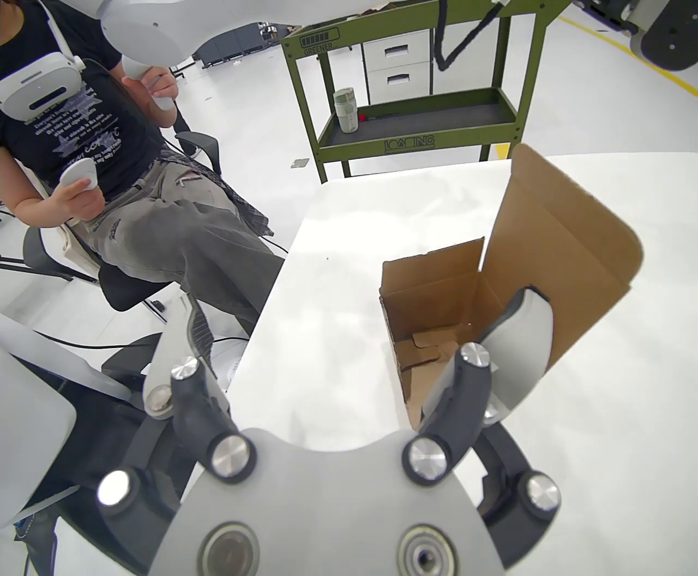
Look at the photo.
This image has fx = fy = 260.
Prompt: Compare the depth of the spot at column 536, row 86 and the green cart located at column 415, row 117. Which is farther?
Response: The spot at column 536, row 86.

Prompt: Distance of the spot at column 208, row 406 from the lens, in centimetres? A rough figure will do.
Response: About 7 cm.

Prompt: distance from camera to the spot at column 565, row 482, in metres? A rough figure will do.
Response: About 0.16 m.

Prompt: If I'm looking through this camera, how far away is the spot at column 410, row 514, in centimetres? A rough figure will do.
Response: About 5 cm.

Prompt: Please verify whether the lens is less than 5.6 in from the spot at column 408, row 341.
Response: No.

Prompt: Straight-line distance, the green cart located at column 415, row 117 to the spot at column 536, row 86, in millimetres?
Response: About 1684 mm.

